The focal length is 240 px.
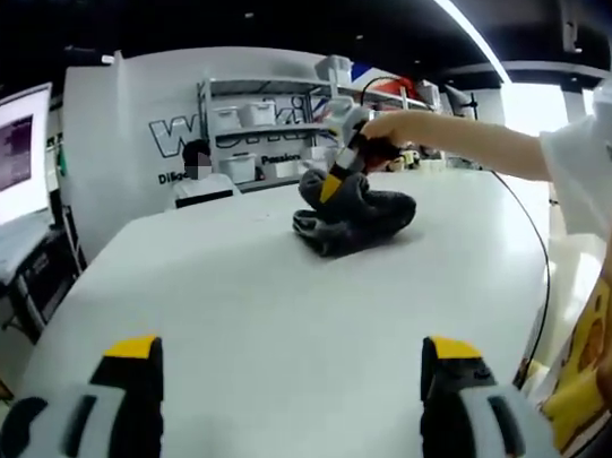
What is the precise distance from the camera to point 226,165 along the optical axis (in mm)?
2278

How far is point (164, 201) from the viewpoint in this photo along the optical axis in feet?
7.25

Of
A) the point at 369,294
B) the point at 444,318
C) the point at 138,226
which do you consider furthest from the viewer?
the point at 138,226

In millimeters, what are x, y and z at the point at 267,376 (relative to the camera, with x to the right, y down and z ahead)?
(-28, 109, 152)

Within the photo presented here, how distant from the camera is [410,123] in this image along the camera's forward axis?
37.5cm

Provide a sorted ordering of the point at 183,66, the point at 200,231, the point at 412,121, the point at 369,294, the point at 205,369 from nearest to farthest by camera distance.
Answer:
the point at 205,369
the point at 369,294
the point at 412,121
the point at 200,231
the point at 183,66

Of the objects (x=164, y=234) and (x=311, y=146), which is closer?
(x=164, y=234)

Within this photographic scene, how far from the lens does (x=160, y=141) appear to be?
2.10 metres

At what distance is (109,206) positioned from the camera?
1.84 metres

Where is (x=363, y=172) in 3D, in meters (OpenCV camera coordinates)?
(0.110, -0.109, 0.442)

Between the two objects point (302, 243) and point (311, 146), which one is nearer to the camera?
point (302, 243)

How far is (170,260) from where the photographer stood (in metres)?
0.40

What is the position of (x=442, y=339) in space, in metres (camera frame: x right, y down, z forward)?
(0.064, 0.052, 0.090)

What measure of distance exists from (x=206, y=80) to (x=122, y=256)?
2.29 meters

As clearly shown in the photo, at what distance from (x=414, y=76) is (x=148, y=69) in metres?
4.96

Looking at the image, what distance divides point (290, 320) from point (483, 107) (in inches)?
261.11

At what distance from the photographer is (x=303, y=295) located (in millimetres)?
258

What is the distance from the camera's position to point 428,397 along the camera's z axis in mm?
64

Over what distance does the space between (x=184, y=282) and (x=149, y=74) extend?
2.87m

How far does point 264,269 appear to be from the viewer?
0.34 m

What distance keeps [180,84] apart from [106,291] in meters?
2.76

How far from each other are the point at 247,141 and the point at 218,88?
2.424ft

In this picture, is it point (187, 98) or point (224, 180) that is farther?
point (187, 98)
